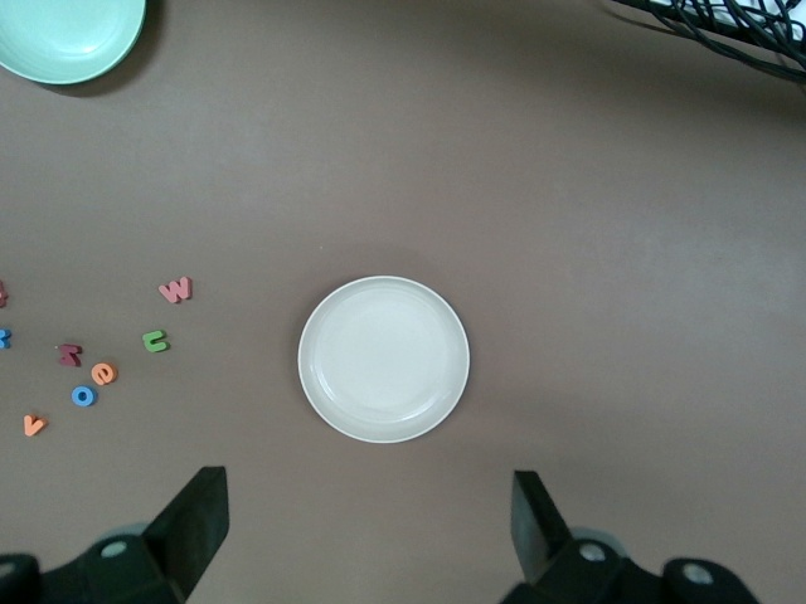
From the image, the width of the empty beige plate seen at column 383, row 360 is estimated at 20.1 centimeters.
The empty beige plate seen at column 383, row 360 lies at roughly 58.5 centimeters from the camera.
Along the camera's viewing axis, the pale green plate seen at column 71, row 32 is 53.9 centimeters out.
